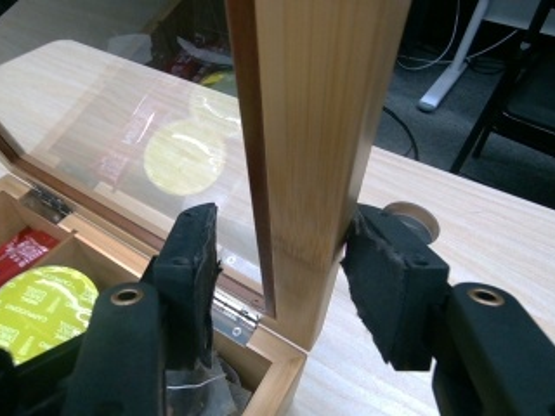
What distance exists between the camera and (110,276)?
218mm

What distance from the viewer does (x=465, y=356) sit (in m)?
0.060

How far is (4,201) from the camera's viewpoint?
235 mm

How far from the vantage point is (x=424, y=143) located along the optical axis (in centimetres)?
144.0

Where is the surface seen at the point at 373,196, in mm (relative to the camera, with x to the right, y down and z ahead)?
(88, -11, 355)

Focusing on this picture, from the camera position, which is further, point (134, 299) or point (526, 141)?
point (526, 141)

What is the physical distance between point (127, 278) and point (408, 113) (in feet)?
5.063

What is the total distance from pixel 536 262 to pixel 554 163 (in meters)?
1.346

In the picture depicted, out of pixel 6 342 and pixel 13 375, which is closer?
pixel 13 375

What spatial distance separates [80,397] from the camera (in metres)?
0.045

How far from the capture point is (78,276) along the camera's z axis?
7.77 inches

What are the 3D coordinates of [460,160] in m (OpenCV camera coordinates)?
(0.478, -0.126, 1.027)

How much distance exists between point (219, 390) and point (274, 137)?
14.6 cm

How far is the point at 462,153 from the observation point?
3.344ft

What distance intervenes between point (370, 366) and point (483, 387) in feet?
0.700

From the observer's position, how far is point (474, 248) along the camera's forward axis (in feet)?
1.054

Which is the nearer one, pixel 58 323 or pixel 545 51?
pixel 58 323
